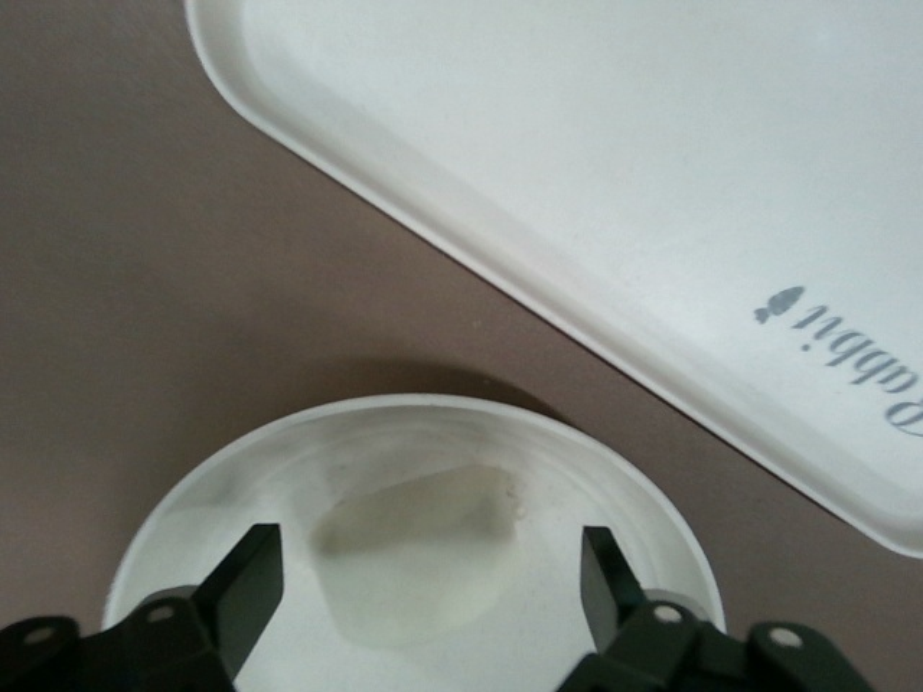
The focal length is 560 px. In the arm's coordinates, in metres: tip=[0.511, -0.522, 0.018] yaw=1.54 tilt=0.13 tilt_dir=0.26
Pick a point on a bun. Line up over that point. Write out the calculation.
Bun: at (418, 555)
Where the gripper would land: (432, 528)
Gap right in the picture: about -0.005 m
Gap up in the picture: about -0.010 m
Picture right, in the arm's axes = (cos(yaw), sin(yaw)) = (cos(1.54), sin(1.54)) = (0.031, 1.000)
Picture up, in the arm's axes = (-sin(yaw), cos(yaw)) = (-1.000, 0.031)
Move = gap right * picture right + gap up * picture up = -0.005 * (0.031, 1.000) + (-0.010) * (-1.000, 0.031) = (0.010, -0.005) m
New position = tip + move = (0.511, -0.522) + (0.010, -0.005) = (0.521, -0.527) m
Length of the move = sqrt(0.010^2 + (-0.005)^2) = 0.011 m
Lined up before the move (within 0.02 m)? 0.011 < 0.02, so yes
